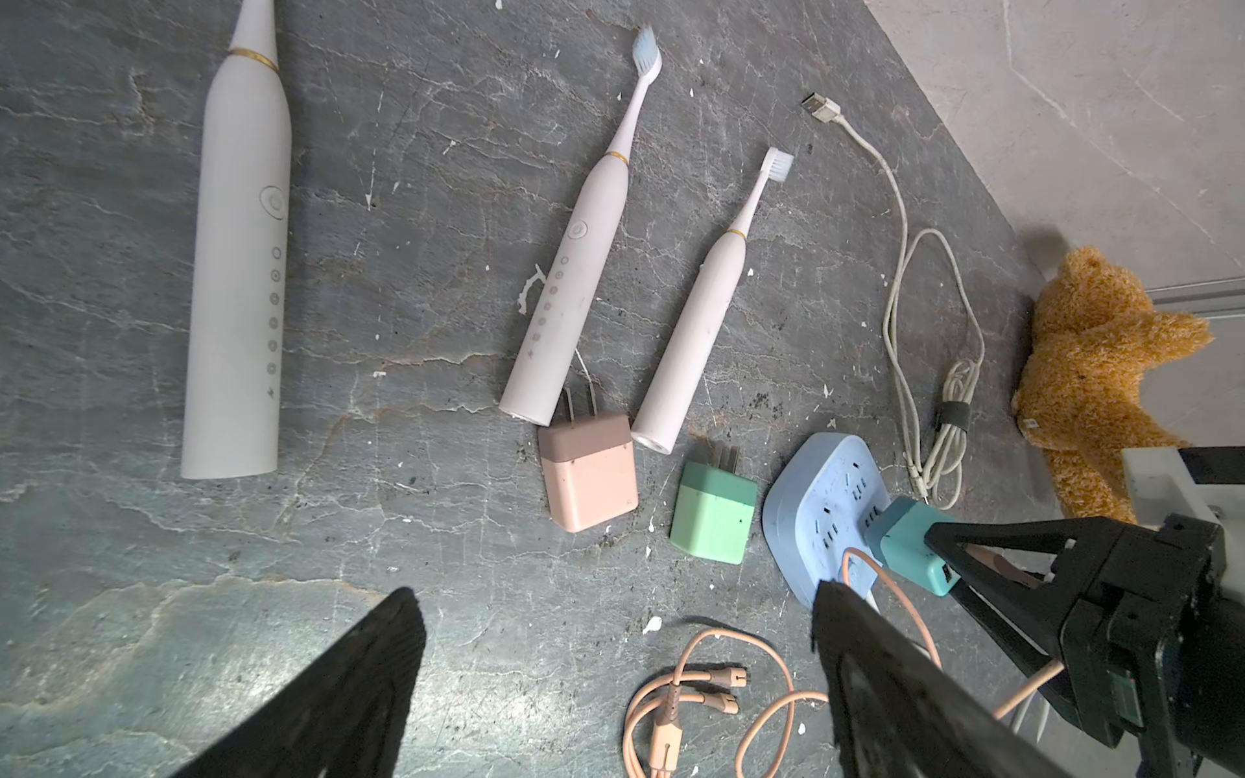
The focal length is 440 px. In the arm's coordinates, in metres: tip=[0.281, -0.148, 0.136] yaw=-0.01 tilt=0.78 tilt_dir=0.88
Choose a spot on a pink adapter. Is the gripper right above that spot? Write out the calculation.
Pink adapter: pixel (589, 472)
Spot straight below the gripper: (479, 516)
Offset right in the image ≈ 0.042 m
Offset up in the image ≈ 0.018 m
Image right, in the arm's axes = (cos(yaw), sin(yaw)) = (cos(-0.01), sin(-0.01)) = (1.000, -0.010)
Image up, in the arm's axes = (-sin(yaw), cos(yaw)) = (0.010, 1.000)
Move = offset right · image right + offset up · image up = 0.042 · (1.000, -0.010) + 0.018 · (0.010, 1.000) = (0.042, 0.018) m
New position = tip + move = (0.281, -0.148) + (0.042, 0.018) = (0.323, -0.130) m
Length of the move = √(0.042² + 0.018²) = 0.046 m
Lined up (within 0.02 m)? 0.046 ≥ 0.02, so no
